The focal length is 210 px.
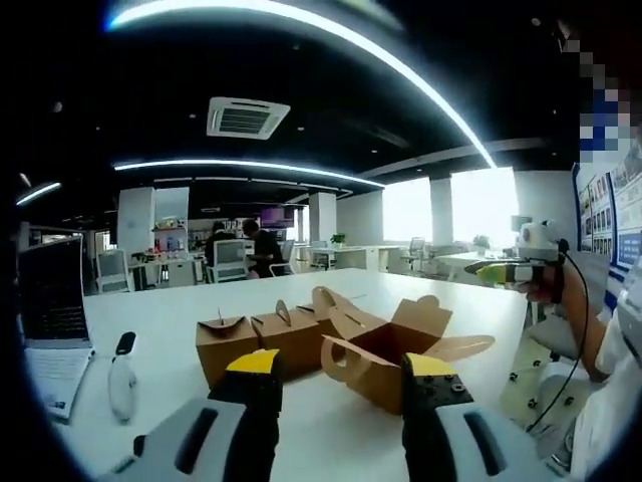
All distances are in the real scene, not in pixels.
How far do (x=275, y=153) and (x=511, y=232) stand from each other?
4766 millimetres

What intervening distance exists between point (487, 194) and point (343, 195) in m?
3.988

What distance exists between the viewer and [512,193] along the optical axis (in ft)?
9.634

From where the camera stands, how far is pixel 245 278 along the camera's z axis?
2.632 meters

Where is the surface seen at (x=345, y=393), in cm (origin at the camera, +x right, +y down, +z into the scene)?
(1.4, 19.5, 26.3)

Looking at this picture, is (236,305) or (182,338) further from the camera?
(236,305)

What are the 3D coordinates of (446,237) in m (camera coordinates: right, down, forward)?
(2.427, -0.460, 4.171)

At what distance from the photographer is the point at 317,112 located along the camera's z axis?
94.54 inches

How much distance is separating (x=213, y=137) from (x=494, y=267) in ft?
12.008

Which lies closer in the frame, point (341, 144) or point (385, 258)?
point (341, 144)

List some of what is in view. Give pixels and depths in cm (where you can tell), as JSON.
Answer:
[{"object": "laptop", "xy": [55, 301]}, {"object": "white table", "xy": [161, 321], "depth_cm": 44.3}, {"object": "computer mouse", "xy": [120, 377]}]

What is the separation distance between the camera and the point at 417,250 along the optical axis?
14.421 feet

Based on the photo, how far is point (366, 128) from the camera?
2882mm

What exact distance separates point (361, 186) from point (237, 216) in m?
3.740

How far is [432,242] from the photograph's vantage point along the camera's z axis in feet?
14.521

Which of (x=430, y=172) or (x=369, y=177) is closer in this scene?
(x=430, y=172)

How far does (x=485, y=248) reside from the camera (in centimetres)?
251.0

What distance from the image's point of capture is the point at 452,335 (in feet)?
1.328
